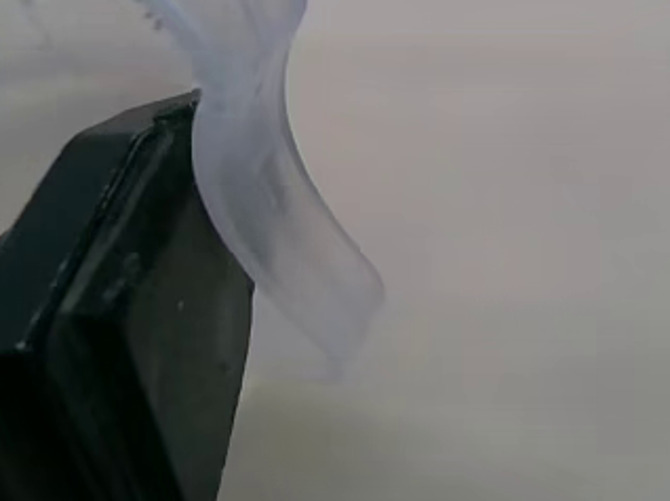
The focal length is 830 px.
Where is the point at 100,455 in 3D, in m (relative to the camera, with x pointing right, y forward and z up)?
(-0.017, 0.066, -0.015)

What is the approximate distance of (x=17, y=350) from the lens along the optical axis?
2.36 inches

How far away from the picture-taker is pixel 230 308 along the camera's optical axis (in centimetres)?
7.9

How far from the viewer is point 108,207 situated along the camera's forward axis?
0.222ft

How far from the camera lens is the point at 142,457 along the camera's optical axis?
69 millimetres

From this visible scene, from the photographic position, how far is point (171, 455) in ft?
0.228

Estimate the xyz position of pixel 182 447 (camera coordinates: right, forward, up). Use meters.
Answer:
(-0.012, 0.071, -0.016)

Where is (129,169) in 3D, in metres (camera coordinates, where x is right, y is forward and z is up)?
(-0.016, 0.070, 0.007)

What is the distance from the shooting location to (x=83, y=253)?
0.065 m

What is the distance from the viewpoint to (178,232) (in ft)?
0.233

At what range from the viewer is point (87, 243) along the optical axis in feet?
0.214

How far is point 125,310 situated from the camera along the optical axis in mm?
64
